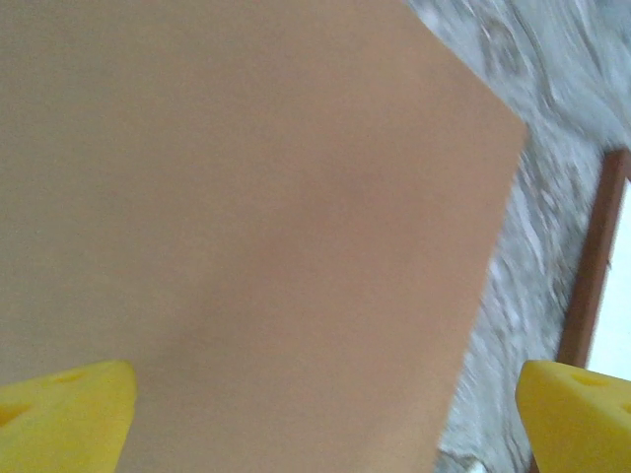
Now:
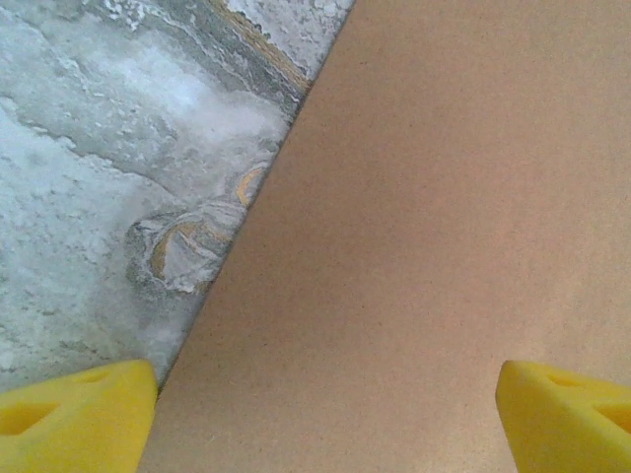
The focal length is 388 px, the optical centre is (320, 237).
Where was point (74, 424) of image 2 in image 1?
on the gripper
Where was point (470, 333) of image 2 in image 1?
[354, 442]
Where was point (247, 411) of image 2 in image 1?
out of view
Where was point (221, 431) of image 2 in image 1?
out of view
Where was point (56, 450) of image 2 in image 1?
on the gripper
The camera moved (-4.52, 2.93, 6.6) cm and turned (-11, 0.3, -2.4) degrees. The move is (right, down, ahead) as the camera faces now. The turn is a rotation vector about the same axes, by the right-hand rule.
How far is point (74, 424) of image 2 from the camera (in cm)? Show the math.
Match in image 1: it moves with the camera, so can't triangulate
Depth ≈ 6.5 cm
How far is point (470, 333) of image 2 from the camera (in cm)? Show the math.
Match in image 1: (354, 442)
Lens distortion: small
Without the rotation = (354, 442) rotated by (11, -0.3, 2.4) degrees = (343, 356)
Parallax in x = 343 − 470 = -127 px
Pixels from centre = 343 − 320 = 23 px
Depth = (focal length × move right − pixels from centre × move ahead) ÷ parallax = (388 × (-4.52) − 23 × 6.6) ÷ (-127) = (-1753.76 − 151.8) ÷ (-127) = -1905.56 ÷ (-127) = 15.0 cm
